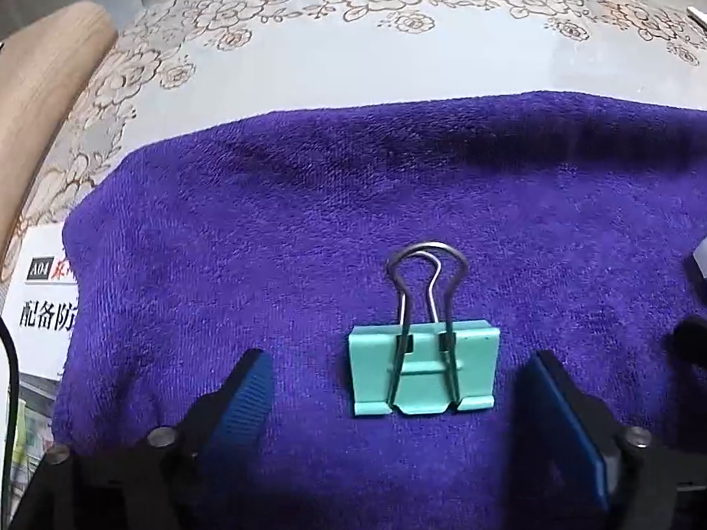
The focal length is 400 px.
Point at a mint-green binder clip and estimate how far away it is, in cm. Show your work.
Position in the image: (418, 369)
Opposite edges: (353, 329), (494, 326)
Apparent span = sqrt((494 - 353)^2 + (329 - 326)^2) = 141 px
Actual span ≈ 3.8 cm
Distance from the camera = focal length * actual span / apparent span = 400 * 3.8 / 141 = 10.8 cm
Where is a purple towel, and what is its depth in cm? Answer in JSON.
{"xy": [227, 240], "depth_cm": 13.0}
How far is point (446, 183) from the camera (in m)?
0.145
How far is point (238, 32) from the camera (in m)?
0.219
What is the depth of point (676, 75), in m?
0.214
